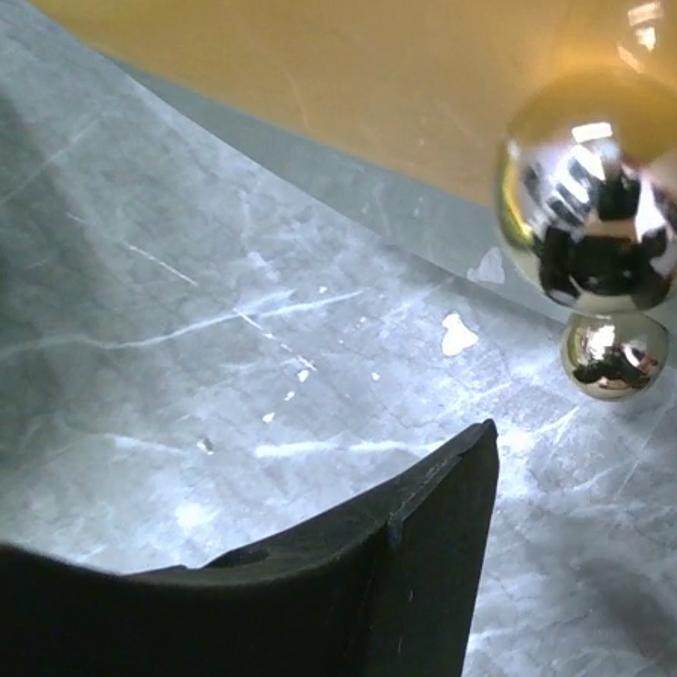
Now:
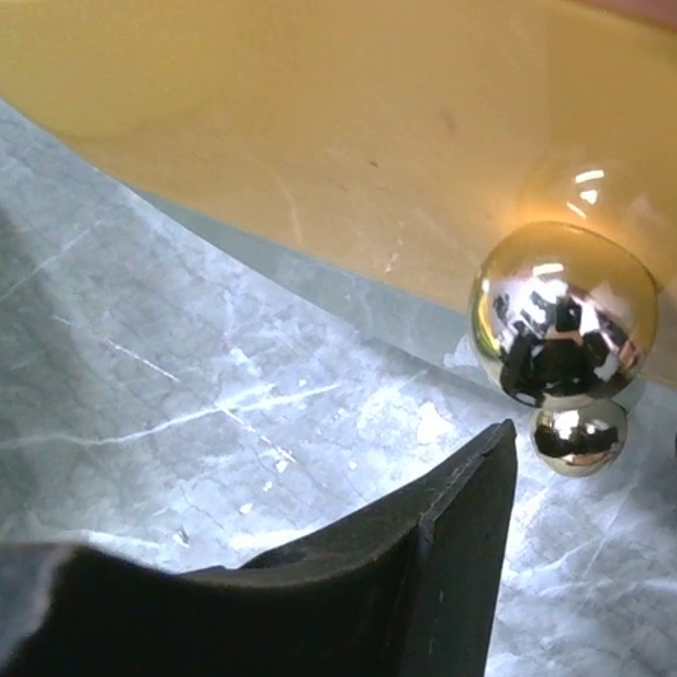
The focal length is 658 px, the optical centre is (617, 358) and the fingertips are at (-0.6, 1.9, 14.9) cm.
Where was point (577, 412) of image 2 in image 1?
[614, 329]
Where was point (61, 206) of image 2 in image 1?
[66, 95]
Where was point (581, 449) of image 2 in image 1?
[615, 372]
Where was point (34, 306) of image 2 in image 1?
[46, 202]
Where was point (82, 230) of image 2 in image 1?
[89, 121]
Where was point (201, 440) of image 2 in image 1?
[221, 346]
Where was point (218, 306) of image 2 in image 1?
[233, 205]
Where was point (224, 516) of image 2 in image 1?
[247, 424]
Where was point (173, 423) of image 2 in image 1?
[192, 328]
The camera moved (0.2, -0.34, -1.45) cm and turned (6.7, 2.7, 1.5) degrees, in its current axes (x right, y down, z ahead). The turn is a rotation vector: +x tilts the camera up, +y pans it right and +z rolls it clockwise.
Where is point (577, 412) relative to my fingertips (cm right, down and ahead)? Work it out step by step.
Match in image 1: (614, 329)
Lens distortion: small
Without the rotation = (614, 329) rotated by (-6.7, -2.7, -1.5) degrees = (583, 407)
Shift in x = 583 - 577 = 6 px, too small to triangulate
Depth ~ 13.7 cm
Right of the camera = (x - centre x) * depth / focal length = (577 - 617) * 13.7 / 658 = -0.8 cm
Down from the camera = (y - centre y) * depth / focal length = (412 - 358) * 13.7 / 658 = 1.1 cm
Offset = (right, down, depth) - fingertips = (-0.8, 1.1, 13.7) - (-0.6, 1.9, 14.9) = (-0.2, -0.8, -1.2) cm
Would closing now pinch that exact spot? maybe
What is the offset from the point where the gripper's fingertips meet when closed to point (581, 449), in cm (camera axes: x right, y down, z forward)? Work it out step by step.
Match in image 1: (615, 372)
Lens distortion: small
Without the rotation = (615, 372) rotated by (-6.7, -2.7, -1.5) degrees = (585, 450)
Shift in x = 585 - 581 = 4 px, too small to triangulate
Depth ~ 14.2 cm
Right of the camera = (x - centre x) * depth / focal length = (581 - 617) * 14.2 / 658 = -0.8 cm
Down from the camera = (y - centre y) * depth / focal length = (449 - 358) * 14.2 / 658 = 2.0 cm
Offset = (right, down, depth) - fingertips = (-0.8, 2.0, 14.2) - (-0.6, 1.9, 14.9) = (-0.2, 0.1, -0.7) cm
Would closing now pinch that exact spot? yes
